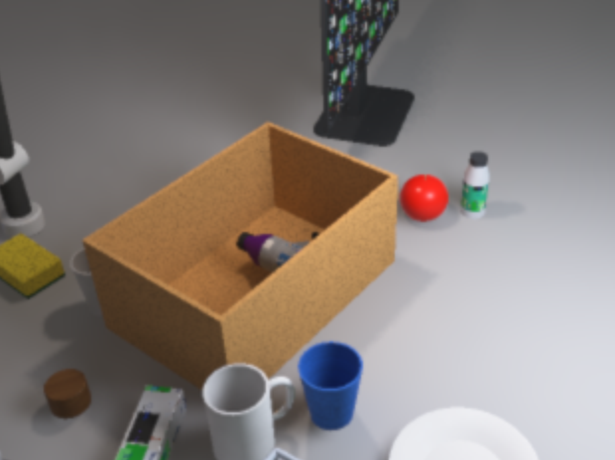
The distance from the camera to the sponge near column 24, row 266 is four feet.
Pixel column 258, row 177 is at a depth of four feet.
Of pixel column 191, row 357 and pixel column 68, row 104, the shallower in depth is pixel column 191, row 357.
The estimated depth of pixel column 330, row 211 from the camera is four feet.
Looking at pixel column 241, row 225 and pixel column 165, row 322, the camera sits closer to pixel column 165, row 322.
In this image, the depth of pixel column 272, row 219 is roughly five feet.
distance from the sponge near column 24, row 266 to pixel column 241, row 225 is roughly one foot
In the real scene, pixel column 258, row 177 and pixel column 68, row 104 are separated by two feet, point to point.
